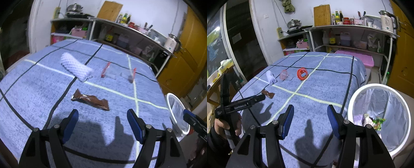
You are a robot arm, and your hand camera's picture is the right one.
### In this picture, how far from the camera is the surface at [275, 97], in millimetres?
267

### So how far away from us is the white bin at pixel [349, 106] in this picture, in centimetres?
18.1

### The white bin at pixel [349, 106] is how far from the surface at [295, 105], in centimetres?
14.8

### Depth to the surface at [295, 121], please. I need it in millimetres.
181

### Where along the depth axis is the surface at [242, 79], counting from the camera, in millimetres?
1023

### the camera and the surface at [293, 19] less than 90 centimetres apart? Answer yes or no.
no

